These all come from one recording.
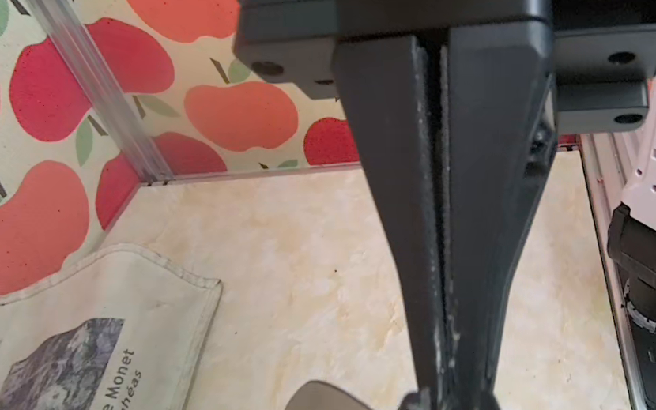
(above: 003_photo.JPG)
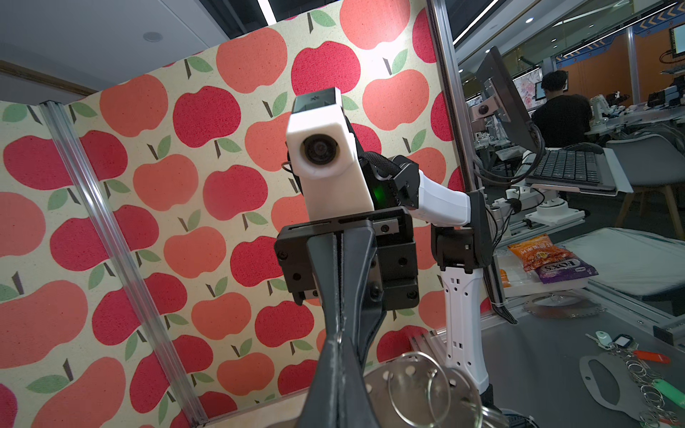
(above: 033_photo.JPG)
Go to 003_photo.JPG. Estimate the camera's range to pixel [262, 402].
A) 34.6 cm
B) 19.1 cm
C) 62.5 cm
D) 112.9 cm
C

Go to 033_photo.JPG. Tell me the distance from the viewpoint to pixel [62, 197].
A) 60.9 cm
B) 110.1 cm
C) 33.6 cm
A

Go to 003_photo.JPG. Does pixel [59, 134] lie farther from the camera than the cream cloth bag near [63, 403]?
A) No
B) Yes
B

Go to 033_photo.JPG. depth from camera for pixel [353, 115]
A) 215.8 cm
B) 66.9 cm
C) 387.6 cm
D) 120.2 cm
B

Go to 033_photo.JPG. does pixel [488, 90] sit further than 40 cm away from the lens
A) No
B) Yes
B

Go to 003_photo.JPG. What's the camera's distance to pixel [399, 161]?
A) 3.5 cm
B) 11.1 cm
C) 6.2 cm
B

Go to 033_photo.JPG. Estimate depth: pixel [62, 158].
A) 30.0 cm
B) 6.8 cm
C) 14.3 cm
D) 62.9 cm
D

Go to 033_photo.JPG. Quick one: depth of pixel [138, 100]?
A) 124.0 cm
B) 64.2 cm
B

